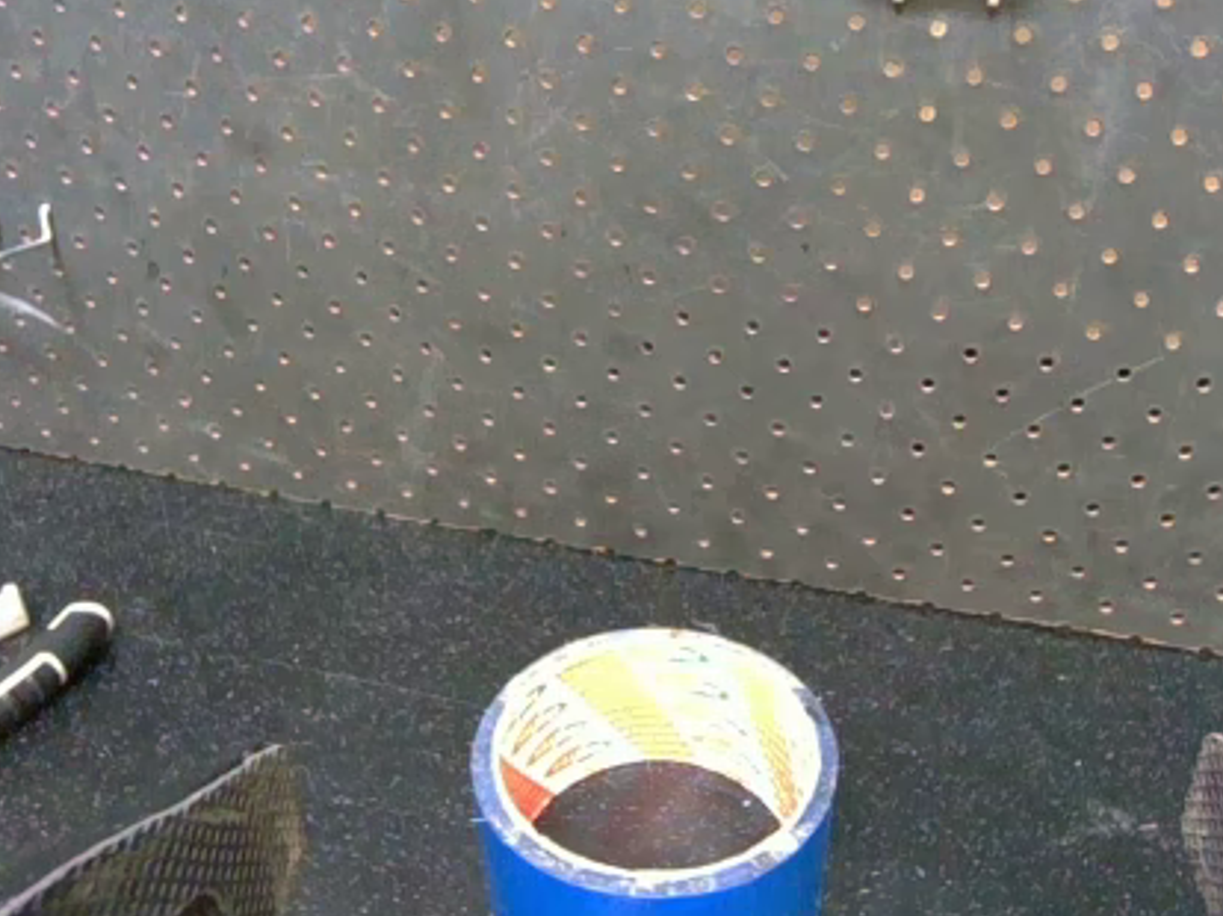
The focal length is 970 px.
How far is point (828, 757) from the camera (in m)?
0.246
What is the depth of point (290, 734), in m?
0.308
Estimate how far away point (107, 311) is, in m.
0.411
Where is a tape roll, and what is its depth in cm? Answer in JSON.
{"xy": [648, 698], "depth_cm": 28.4}
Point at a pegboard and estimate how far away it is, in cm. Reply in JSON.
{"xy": [1115, 305], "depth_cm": 31.6}
